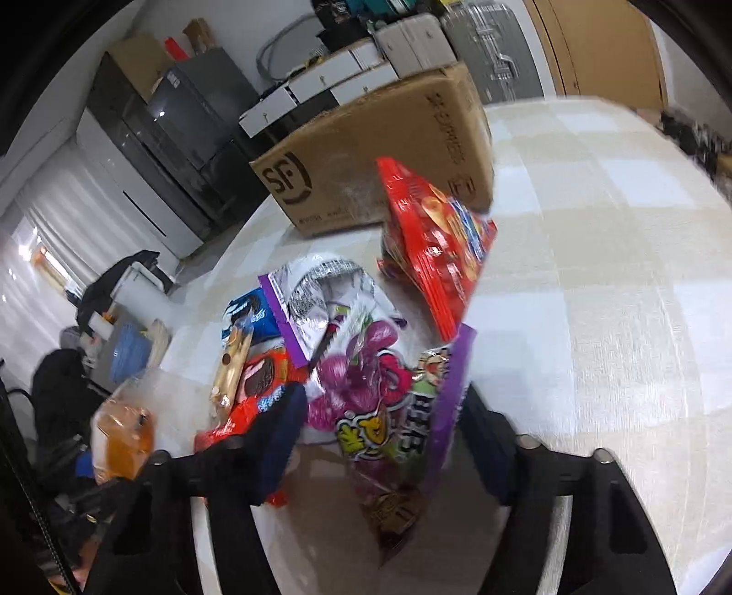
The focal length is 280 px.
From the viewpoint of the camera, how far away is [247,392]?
16.0cm

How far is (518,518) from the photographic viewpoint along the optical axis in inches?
1.79

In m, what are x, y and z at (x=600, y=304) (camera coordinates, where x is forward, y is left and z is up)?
(0.113, -0.116, 0.007)

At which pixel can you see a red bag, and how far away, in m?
(435, 243), 0.122 m

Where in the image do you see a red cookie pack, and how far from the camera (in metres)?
(256,389), 0.156 metres

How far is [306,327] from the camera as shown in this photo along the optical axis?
0.163m

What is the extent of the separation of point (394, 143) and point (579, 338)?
0.530 feet

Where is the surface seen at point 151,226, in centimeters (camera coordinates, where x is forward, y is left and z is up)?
(226.0, 257.1, 102.7)

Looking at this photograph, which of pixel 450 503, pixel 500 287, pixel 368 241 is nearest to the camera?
pixel 450 503

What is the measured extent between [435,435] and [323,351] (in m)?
0.099

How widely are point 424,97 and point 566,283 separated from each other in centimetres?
13.4

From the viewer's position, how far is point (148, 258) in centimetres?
125.7

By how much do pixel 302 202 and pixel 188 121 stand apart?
201.3cm

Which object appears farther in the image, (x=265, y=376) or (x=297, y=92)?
(x=297, y=92)

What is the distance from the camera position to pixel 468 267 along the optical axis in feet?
0.435

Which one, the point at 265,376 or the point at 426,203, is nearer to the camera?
the point at 426,203

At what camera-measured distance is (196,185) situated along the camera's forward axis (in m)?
1.779

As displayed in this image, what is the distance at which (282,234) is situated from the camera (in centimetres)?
35.2

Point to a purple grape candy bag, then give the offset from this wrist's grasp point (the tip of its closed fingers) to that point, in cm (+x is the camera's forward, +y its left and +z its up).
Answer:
[366,389], offset (-2.5, 0.6, 0.9)

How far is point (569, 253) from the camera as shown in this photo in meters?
0.138
